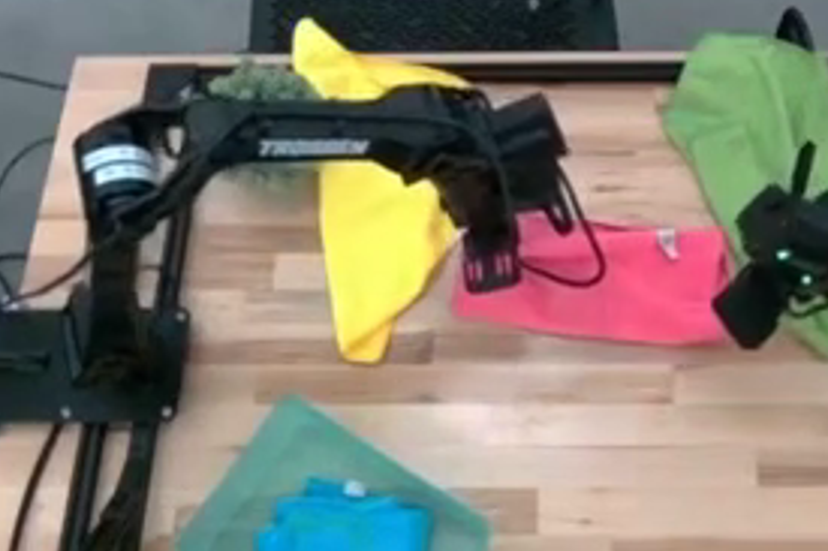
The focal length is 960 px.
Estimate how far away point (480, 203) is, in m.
0.918
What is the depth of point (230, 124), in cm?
71.5
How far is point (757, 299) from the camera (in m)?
0.904
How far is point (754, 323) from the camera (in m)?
0.898
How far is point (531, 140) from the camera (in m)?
0.866
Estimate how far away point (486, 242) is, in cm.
95.6
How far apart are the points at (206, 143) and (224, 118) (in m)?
0.024
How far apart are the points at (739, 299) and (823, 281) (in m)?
0.078
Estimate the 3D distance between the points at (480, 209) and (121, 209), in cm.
33.4
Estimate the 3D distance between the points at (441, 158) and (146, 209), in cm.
23.3
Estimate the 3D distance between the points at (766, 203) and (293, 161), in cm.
40.0
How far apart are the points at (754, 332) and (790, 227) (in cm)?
14.2
